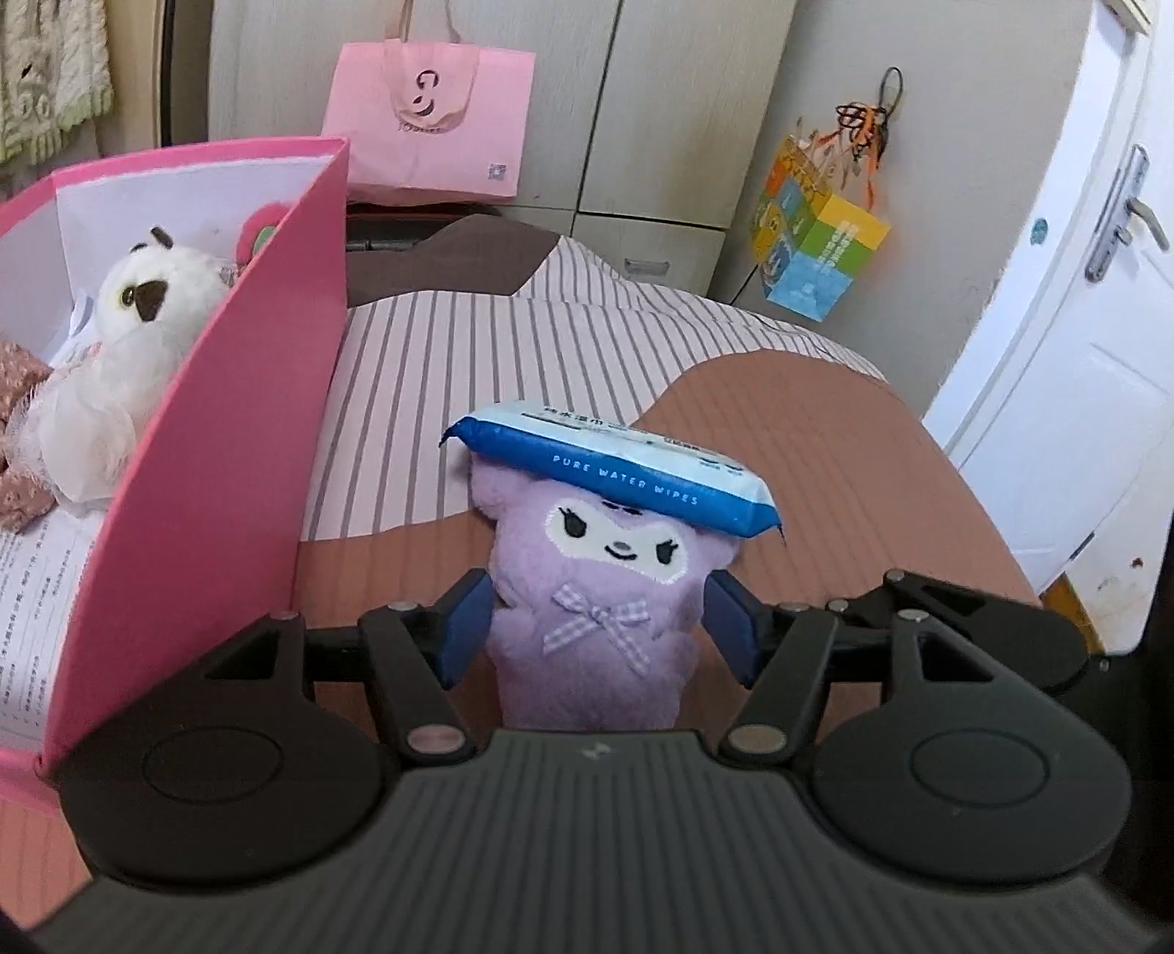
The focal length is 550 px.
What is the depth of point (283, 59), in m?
0.607
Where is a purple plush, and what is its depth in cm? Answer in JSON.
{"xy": [593, 647], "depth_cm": 14.3}
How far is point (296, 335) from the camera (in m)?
0.166
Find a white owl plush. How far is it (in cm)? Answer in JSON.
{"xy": [140, 289], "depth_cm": 16.2}
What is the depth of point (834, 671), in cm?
9.5
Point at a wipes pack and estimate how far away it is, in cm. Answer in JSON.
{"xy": [625, 465], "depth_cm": 18.6}
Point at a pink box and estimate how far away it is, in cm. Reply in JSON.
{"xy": [193, 555], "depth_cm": 8.3}
